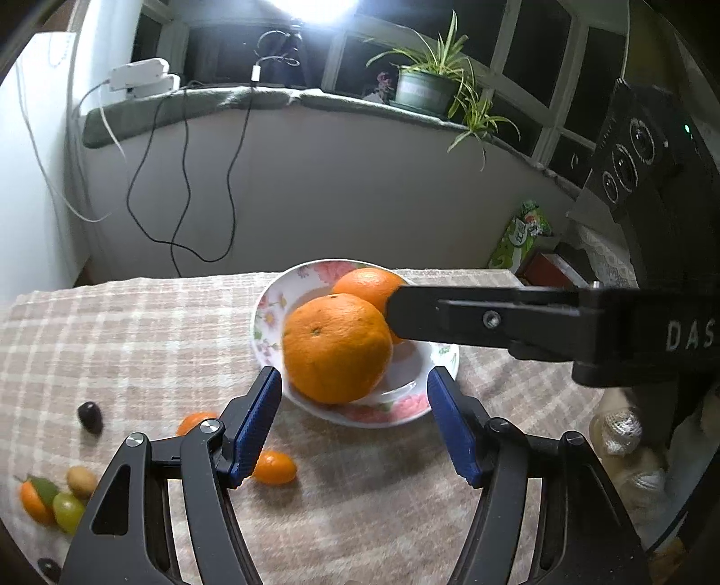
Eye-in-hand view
Question: depth check: the spot at pixel (137,188) vs the spot at pixel (470,349), which is farther
Answer: Of the spot at pixel (137,188) and the spot at pixel (470,349), the one sitting further away is the spot at pixel (137,188).

Question: How long would a straight line from the spot at pixel (159,226) to the spot at pixel (137,188) be?
Answer: A string stretched from the spot at pixel (159,226) to the spot at pixel (137,188) would measure 93 mm.

Question: Give the depth of the spot at pixel (482,458) relative to the camera.
Answer: The estimated depth of the spot at pixel (482,458) from the camera is 65 mm.

Question: Find how much deeper the spot at pixel (159,226) is than the spot at pixel (162,402) in this image.
Answer: Subtracting the depth of the spot at pixel (162,402) from that of the spot at pixel (159,226) gives 263 mm.

Question: How far from the camera would you say the spot at pixel (456,418) is?
Answer: The estimated depth of the spot at pixel (456,418) from the camera is 82 mm.

